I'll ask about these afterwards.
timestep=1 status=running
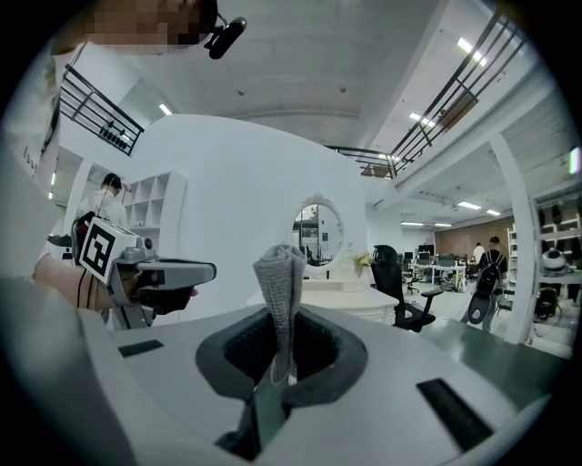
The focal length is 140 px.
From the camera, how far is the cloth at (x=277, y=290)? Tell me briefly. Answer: Close to 0.09m.
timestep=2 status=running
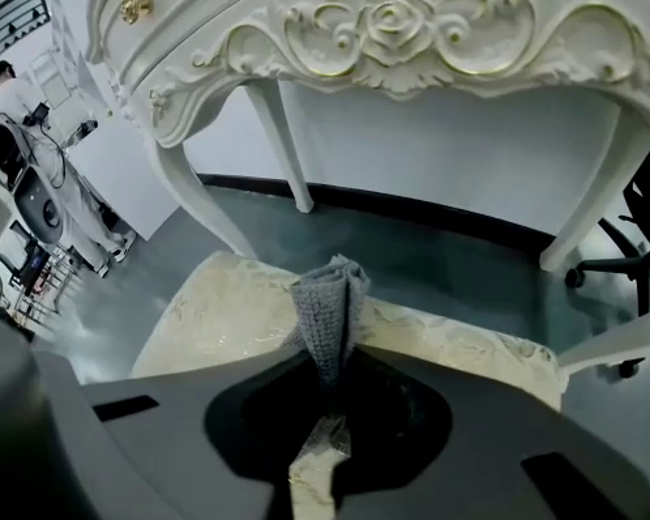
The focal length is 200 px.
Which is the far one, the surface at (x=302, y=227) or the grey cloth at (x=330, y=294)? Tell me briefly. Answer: The surface at (x=302, y=227), it's more distant.
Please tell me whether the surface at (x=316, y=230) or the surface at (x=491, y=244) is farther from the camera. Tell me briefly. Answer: The surface at (x=316, y=230) is further away.
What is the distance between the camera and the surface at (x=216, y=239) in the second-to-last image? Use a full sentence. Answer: The camera is 1.25m from the surface at (x=216, y=239) in the second-to-last image.
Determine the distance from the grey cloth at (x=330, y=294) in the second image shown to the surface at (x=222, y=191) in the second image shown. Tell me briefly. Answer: Roughly 1.36m in a straight line.
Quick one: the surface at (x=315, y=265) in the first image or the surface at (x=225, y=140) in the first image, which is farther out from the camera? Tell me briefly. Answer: I think the surface at (x=225, y=140) in the first image.
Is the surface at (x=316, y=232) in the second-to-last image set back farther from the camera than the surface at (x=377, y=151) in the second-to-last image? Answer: no
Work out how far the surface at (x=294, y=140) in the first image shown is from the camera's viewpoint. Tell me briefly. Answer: About 1.40m.
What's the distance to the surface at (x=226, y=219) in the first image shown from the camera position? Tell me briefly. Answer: It's roughly 1.28m from the lens.
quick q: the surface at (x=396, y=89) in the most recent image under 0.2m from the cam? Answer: yes
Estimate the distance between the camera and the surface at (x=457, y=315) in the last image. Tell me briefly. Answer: About 0.49m from the camera.
